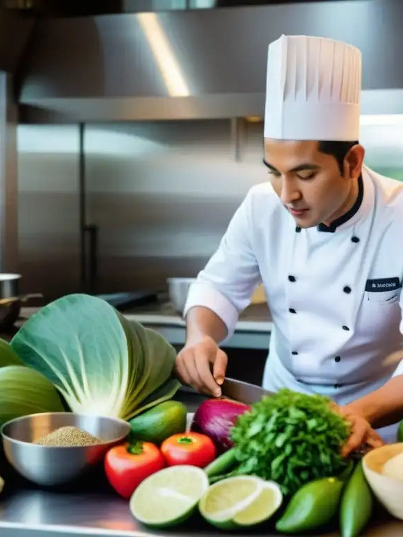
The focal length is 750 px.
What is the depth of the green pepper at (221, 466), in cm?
123.6
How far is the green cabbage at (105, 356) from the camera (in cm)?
156.3
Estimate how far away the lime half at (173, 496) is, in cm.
117.1
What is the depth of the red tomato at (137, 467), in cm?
124.4
